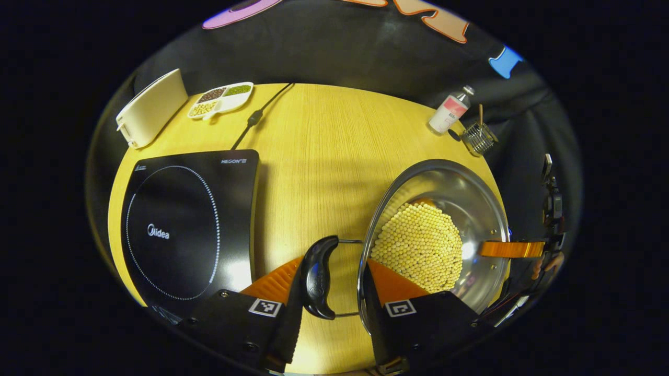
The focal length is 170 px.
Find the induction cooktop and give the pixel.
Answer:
(183, 219)

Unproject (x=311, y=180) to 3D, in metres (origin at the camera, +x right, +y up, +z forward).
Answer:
(-0.032, 0.019, 0.229)

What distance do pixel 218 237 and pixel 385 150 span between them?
0.957 feet

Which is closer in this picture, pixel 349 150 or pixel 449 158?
pixel 349 150

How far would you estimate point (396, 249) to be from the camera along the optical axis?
0.188 metres

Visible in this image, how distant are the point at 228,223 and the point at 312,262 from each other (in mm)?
98

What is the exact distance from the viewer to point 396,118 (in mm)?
342

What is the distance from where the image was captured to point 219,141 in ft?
0.757

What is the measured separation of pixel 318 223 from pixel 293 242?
0.041m

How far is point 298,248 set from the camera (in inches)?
7.33

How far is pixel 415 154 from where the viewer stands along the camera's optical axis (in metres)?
0.295

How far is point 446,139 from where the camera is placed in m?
0.359

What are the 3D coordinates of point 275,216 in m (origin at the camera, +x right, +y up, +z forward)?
(-0.074, -0.034, 0.199)

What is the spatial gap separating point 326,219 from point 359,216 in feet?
0.144

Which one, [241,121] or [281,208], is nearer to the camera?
[281,208]

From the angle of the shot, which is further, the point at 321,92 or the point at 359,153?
the point at 321,92

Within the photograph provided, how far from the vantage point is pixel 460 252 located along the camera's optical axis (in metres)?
0.199

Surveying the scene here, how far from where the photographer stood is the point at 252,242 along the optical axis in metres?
0.148
